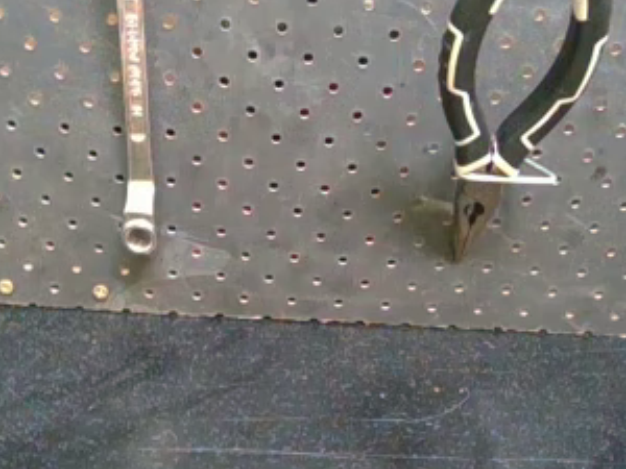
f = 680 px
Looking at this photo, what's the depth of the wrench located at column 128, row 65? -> The camera is 12.3 inches from the wrench located at column 128, row 65.
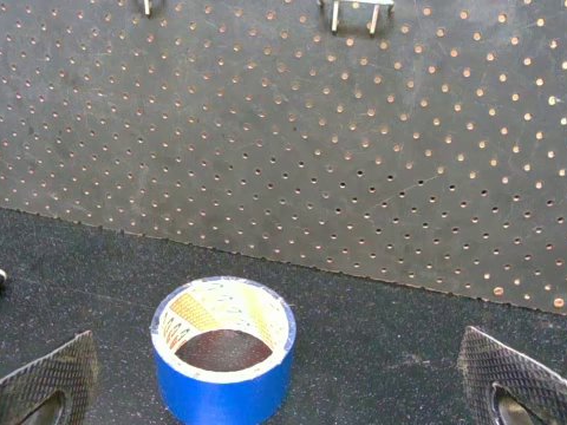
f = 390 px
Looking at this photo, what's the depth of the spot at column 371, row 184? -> The camera is 13.2 inches from the spot at column 371, row 184.
